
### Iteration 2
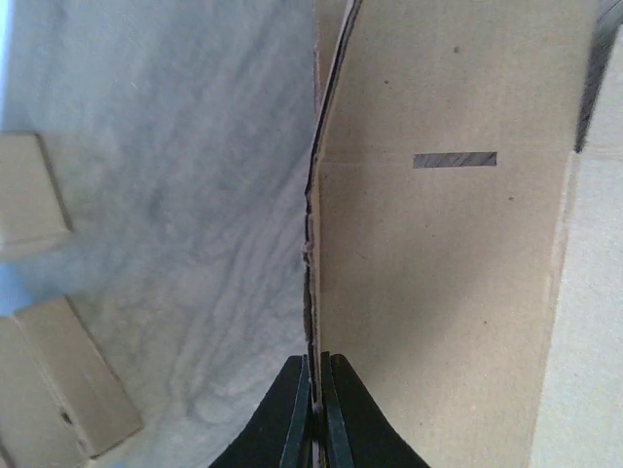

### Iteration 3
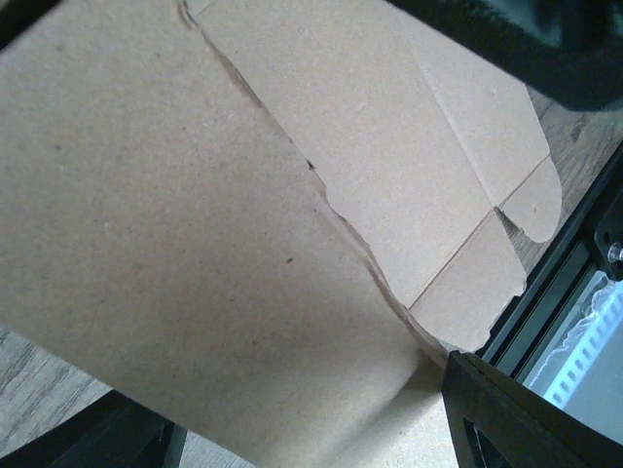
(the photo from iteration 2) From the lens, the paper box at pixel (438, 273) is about 138 millimetres away.
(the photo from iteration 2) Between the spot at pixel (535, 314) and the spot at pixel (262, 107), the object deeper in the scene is the spot at pixel (262, 107).
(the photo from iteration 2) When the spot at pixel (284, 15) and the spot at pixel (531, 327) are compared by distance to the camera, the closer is the spot at pixel (531, 327).
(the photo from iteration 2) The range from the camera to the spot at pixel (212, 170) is 256 millimetres.
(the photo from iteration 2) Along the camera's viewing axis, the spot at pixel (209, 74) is 239 millimetres out.
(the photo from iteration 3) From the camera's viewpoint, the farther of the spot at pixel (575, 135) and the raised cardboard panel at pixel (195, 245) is the spot at pixel (575, 135).
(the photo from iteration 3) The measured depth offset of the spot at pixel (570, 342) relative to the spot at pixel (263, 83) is 143 millimetres.
